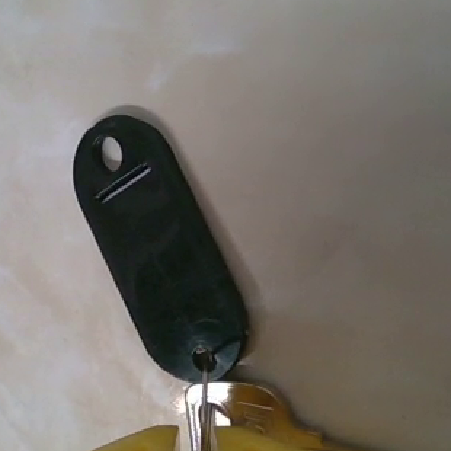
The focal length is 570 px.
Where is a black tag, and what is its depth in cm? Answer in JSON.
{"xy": [175, 282], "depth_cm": 9.8}
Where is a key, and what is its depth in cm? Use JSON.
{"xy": [253, 406], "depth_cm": 9.5}
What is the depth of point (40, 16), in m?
0.11
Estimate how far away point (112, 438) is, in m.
0.12
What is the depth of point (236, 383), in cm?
9.6
